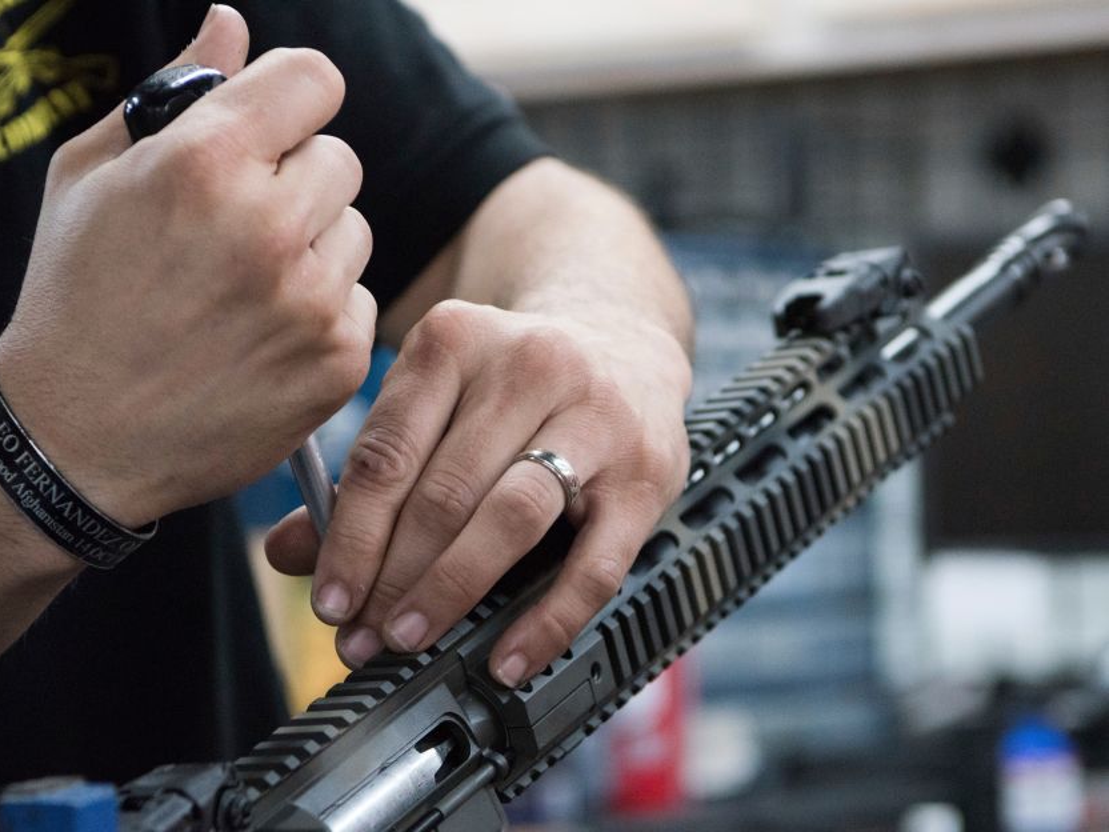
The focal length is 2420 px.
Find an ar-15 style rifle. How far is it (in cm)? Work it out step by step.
Pixel: (676, 586)
Opposite edges: (128, 830), (1083, 223)
Apparent size = √((1083 - 128)² + (830 - 223)²) = 1132 px
Actual size ≈ 37.7 cm
Depth = focal length × actual size / apparent size = 2420 × 37.7 / 1132 = 80.6 cm
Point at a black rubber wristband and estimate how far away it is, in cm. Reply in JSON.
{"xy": [33, 471], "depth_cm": 68.3}
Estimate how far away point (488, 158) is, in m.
0.993
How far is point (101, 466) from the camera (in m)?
0.684
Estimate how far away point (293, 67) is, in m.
0.683
